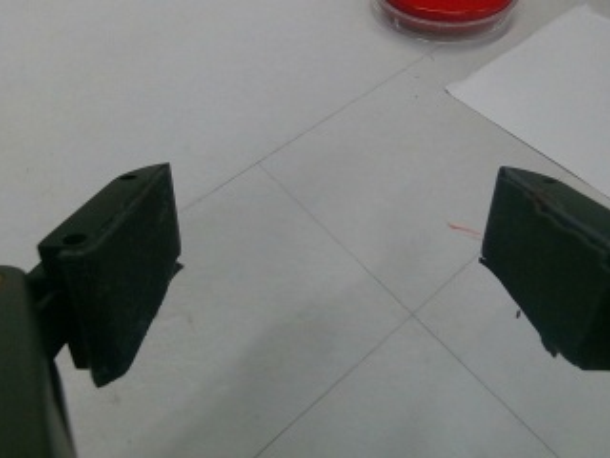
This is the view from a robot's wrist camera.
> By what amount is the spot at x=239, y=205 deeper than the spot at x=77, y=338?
0.100m.
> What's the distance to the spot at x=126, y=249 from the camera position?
0.078m.
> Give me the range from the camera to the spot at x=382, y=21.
0.235m.
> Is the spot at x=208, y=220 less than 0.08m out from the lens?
Nope.
